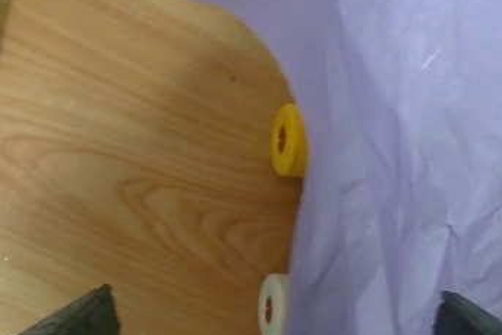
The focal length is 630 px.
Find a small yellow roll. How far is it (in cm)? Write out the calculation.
Location: (289, 139)
Opposite edges: (289, 103), (289, 177)
Span in pixels = 177 - 103 = 74 px
Actual span ≈ 2.8 cm
Distance from the camera = focal length × actual span / span in pixels = 630 × 2.8 / 74 = 23.8 cm
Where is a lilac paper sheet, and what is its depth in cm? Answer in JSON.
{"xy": [469, 167], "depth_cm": 21.0}
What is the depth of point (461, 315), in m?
0.127
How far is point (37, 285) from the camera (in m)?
0.223
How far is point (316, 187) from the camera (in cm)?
18.9
